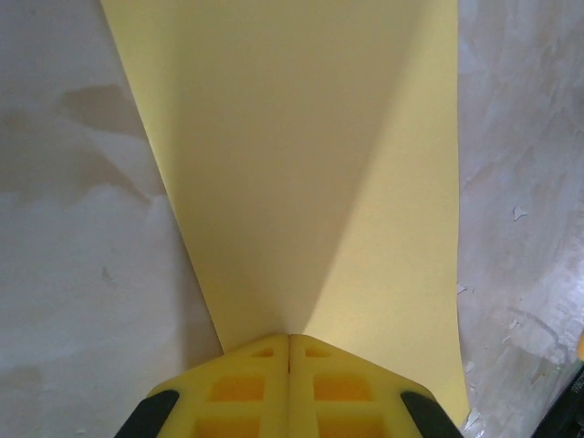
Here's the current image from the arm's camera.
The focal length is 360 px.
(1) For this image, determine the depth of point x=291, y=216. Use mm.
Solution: 85 mm.
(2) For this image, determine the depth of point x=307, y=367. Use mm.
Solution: 73 mm.
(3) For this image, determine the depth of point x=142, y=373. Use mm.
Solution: 72 mm.
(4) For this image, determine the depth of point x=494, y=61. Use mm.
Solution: 123 mm.
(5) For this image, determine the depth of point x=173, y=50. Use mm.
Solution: 61 mm.
